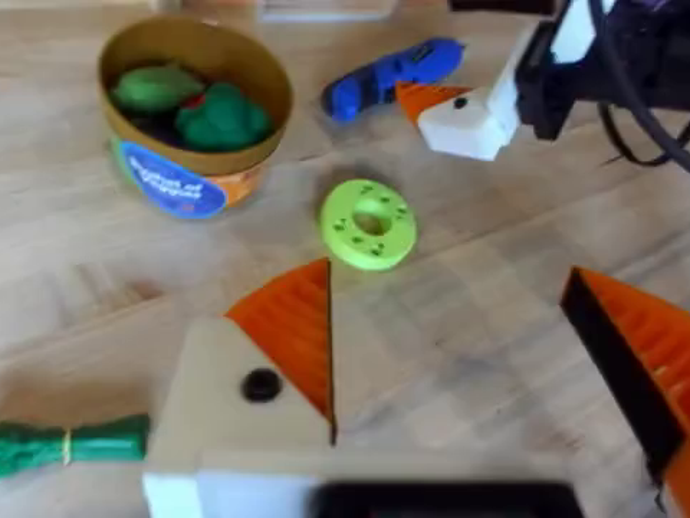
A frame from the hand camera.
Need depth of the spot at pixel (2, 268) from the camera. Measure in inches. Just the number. 14.4
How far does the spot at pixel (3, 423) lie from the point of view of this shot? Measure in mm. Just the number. 316
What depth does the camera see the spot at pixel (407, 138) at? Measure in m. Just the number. 0.566
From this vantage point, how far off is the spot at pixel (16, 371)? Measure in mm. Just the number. 338
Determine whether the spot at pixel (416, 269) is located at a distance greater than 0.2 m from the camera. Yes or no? Yes
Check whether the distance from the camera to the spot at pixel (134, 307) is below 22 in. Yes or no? Yes
